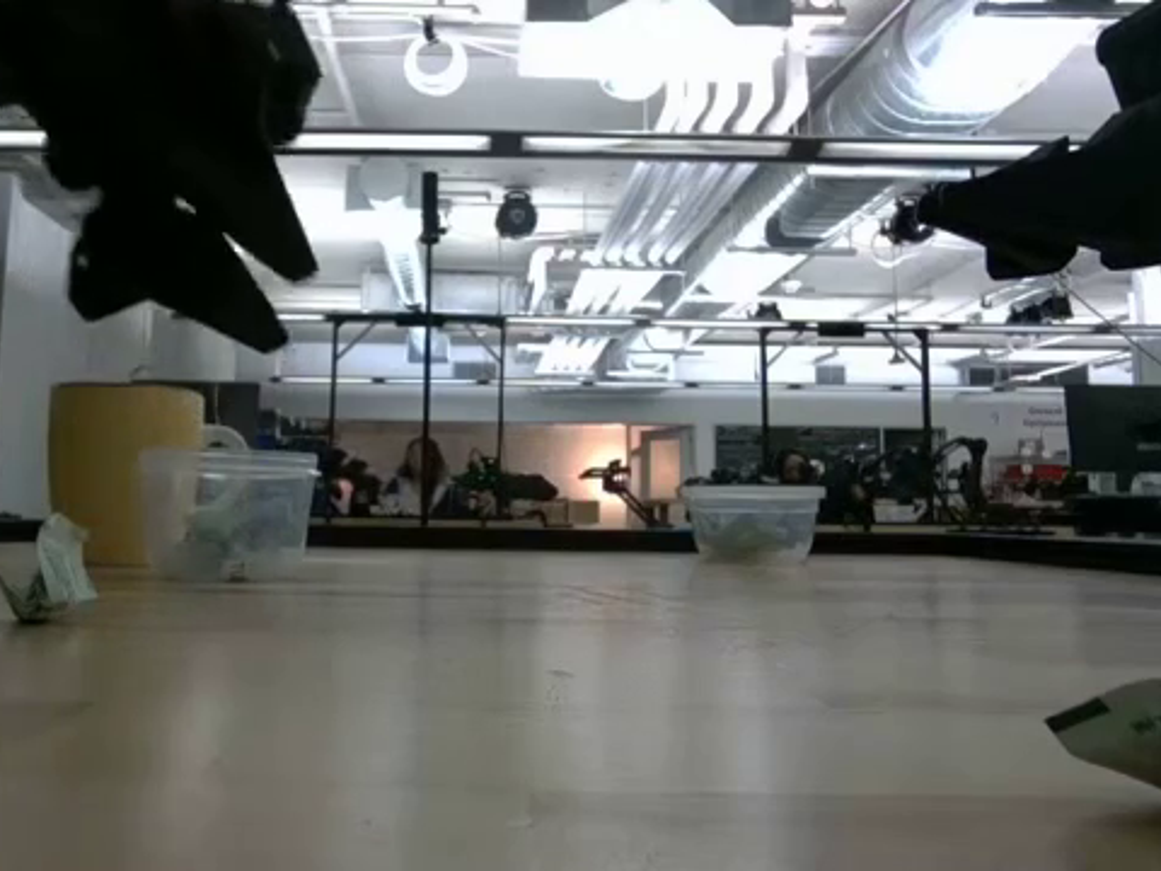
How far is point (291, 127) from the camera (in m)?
0.353
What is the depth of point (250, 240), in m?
0.262
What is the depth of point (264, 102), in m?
0.334
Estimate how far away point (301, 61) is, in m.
0.321
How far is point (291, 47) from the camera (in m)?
0.315
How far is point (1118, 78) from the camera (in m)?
0.368
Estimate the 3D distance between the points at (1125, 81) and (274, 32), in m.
0.385
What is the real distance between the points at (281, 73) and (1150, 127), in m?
0.350
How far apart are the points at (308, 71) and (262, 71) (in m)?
0.069
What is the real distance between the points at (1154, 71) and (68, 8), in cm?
43.8
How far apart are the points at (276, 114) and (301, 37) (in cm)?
3.4
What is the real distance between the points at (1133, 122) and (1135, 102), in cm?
6.3
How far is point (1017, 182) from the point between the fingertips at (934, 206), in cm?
3.2
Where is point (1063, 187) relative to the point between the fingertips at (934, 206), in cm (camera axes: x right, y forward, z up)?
4.0, -2.5, 0.1
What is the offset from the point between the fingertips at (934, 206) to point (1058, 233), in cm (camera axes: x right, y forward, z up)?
3.8, -2.6, -1.9
